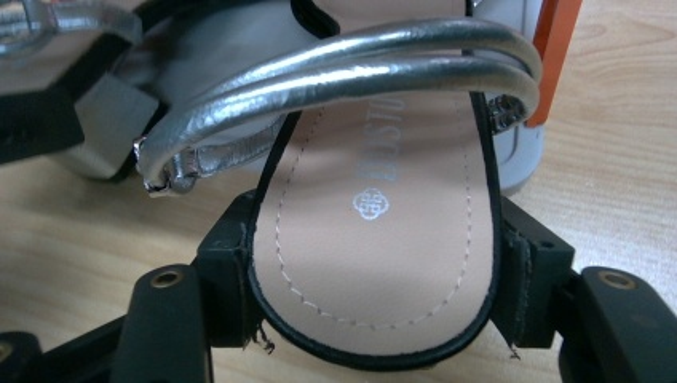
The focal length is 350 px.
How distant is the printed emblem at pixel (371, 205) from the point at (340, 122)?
22 mm
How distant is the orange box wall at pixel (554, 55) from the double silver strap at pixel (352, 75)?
103 mm
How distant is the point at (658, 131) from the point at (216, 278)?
171 mm
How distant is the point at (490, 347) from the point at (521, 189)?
62 mm
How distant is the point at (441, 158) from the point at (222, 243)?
47 mm
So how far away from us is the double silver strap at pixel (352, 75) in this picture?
56 mm
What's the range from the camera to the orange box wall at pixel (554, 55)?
121 mm
